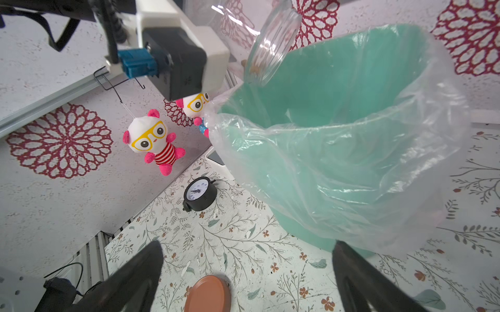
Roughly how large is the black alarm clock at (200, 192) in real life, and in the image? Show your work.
Real span ~ 11.0 cm
Edge pixels: (183, 207), (212, 184)
Apparent span = sqrt((212 - 183)**2 + (207 - 184)**2) = 37 px
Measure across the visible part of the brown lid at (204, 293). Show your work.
Real span ~ 7.9 cm
Edge pixels: (188, 293), (230, 293)
Apparent span = 230 - 188 = 42 px
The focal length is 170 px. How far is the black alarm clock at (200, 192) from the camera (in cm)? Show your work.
Depth = focal length * real span / apparent span = 170 * 11.0 / 37 = 50.5 cm
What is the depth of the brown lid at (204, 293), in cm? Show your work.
Depth = focal length * real span / apparent span = 170 * 7.9 / 42 = 32.0 cm
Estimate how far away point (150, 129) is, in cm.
54.6
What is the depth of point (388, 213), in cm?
14.6
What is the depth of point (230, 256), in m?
0.36
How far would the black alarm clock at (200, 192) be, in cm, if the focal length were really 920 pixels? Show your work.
Depth = focal length * real span / apparent span = 920 * 11.0 / 37 = 273.5 cm
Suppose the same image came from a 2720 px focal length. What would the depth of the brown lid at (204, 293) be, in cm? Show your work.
Depth = focal length * real span / apparent span = 2720 * 7.9 / 42 = 511.6 cm
